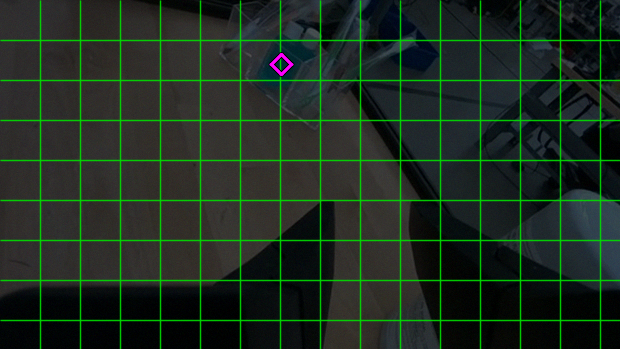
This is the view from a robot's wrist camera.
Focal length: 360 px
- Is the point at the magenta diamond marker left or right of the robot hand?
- Left
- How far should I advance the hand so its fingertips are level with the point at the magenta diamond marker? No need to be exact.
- About 40 cm
